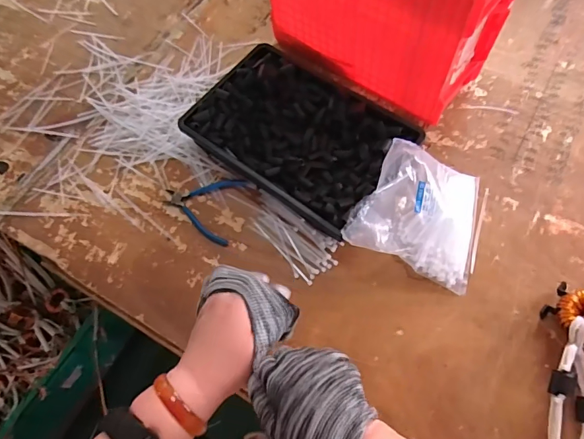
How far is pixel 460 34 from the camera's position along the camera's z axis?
577mm

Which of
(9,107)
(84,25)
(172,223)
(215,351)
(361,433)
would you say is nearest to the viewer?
(361,433)

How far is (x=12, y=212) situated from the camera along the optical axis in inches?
29.48

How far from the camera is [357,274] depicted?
669 mm

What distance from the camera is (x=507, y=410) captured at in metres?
0.57

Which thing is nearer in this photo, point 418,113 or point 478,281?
point 478,281

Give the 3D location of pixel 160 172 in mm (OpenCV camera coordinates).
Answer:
(-243, -87, 767)

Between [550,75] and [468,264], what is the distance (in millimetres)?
442

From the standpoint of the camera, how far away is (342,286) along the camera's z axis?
665 mm

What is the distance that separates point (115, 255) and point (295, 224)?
0.31 meters

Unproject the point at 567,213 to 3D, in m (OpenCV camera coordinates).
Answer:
(0.462, -0.009, 0.697)

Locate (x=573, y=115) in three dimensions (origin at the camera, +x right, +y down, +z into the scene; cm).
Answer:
(52.2, -19.3, 77.3)

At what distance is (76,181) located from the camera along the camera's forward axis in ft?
2.52

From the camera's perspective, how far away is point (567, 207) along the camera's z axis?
69.9cm

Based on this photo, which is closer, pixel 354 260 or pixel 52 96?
pixel 354 260

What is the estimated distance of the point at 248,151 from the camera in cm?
72.6

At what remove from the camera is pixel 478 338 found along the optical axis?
0.62m

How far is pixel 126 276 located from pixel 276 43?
56.3 cm

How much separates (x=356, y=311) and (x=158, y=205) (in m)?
0.39

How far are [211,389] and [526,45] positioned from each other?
891 millimetres

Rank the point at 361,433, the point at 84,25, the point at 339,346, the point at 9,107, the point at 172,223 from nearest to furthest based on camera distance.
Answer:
1. the point at 361,433
2. the point at 339,346
3. the point at 172,223
4. the point at 9,107
5. the point at 84,25

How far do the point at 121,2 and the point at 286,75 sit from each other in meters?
0.50

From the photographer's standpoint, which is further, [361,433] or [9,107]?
[9,107]
